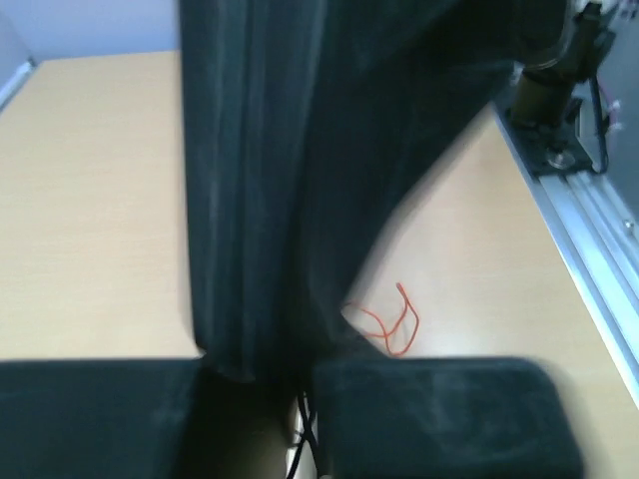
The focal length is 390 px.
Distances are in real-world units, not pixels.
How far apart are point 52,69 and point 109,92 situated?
15.6 cm

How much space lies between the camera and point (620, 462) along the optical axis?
26.5 cm

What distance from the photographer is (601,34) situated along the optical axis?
0.381m

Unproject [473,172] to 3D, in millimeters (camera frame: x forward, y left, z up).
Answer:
(446, -173, 84)

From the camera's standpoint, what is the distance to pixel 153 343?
34.1 cm

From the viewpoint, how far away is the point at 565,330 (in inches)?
12.74

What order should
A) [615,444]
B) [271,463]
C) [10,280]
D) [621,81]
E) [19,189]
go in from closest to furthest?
[271,463], [615,444], [10,280], [19,189], [621,81]

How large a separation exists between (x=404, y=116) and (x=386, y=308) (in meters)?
0.298

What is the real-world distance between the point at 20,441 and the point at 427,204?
1.371 ft

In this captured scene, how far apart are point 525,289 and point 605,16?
0.275m

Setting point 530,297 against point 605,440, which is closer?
point 605,440

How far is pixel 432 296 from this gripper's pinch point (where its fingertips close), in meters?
0.230

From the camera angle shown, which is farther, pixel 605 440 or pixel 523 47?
pixel 605 440

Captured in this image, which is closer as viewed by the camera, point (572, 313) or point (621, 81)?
point (572, 313)

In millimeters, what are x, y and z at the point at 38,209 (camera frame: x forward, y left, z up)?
(453, 333, 42)

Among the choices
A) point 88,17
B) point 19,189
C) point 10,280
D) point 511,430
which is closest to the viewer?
point 511,430

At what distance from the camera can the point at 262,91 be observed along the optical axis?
42mm

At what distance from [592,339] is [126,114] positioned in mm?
621

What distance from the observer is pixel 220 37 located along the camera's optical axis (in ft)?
0.137

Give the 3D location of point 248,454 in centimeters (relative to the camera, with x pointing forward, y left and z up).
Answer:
(6.0, 1.2, -3.3)

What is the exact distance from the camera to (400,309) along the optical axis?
13.63 inches

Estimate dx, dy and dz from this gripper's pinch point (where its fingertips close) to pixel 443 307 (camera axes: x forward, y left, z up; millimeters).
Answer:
(195, -113, -39)

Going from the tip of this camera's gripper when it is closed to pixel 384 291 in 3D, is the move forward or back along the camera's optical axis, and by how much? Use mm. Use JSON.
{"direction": "forward", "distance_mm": 208}

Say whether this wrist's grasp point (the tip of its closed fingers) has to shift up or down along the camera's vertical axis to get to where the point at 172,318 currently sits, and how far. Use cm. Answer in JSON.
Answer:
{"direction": "down", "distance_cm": 5.1}

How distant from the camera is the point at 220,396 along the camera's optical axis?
0.146 feet

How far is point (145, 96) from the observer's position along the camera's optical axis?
0.586 m

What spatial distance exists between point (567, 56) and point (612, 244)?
20.0 cm
